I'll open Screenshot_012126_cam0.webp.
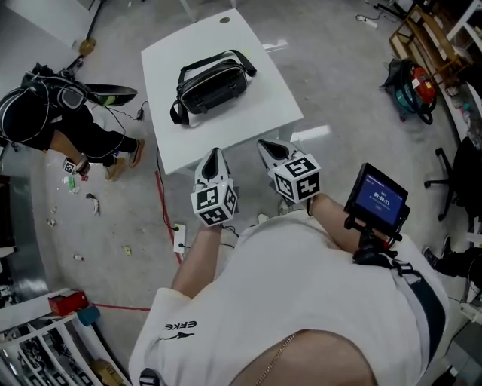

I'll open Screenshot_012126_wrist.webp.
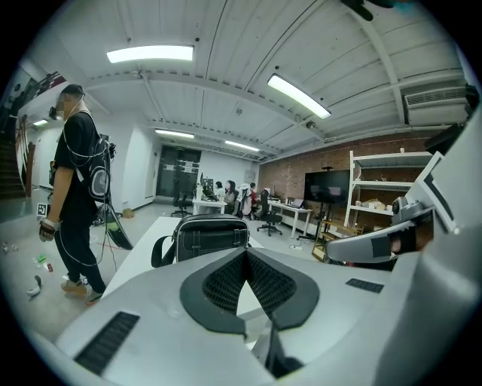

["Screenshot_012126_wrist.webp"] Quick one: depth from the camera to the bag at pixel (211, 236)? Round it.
Somewhere near 0.3 meters.
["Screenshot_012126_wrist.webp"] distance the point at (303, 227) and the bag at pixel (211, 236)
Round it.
I'd say 3.2 meters.
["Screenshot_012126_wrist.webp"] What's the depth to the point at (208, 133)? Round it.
The point at (208, 133) sits about 3.3 meters away.
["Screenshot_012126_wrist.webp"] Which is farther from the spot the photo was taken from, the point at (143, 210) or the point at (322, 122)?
The point at (143, 210) is deeper.
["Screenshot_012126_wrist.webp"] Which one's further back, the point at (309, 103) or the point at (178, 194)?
The point at (178, 194) is the farther one.
